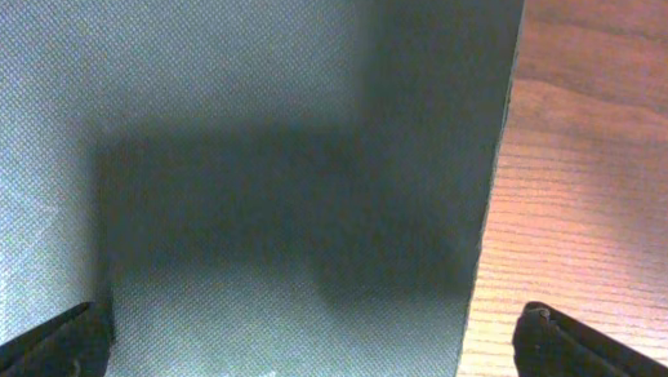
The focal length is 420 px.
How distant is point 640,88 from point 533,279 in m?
0.102

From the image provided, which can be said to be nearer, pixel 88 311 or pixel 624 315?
pixel 88 311

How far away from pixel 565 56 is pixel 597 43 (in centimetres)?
1.7

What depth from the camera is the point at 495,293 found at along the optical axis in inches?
8.03

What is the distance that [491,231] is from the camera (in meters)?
0.199

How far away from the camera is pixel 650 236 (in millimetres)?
212

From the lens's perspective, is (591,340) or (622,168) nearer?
(591,340)

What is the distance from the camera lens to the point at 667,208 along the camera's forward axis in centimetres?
21.1

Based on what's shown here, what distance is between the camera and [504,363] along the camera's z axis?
209mm

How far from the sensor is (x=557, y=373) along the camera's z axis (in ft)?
0.281

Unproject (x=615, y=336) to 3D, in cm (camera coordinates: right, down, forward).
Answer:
(14.0, 7.3, 21.6)

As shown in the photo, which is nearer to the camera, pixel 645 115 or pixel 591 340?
pixel 591 340

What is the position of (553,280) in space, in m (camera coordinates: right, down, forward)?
(0.106, 0.044, 0.208)

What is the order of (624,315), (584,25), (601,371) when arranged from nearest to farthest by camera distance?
1. (601,371)
2. (584,25)
3. (624,315)

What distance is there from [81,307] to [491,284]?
175mm

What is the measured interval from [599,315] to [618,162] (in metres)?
0.076

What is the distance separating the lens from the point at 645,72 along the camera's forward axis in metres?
0.201

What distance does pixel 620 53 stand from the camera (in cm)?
19.8

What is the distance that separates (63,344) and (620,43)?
0.783 ft

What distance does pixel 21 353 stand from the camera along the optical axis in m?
0.065

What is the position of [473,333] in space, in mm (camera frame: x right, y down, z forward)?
(67, 69, 205)

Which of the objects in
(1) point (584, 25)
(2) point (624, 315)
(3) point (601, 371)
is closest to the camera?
(3) point (601, 371)

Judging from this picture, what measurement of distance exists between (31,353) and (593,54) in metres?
0.230
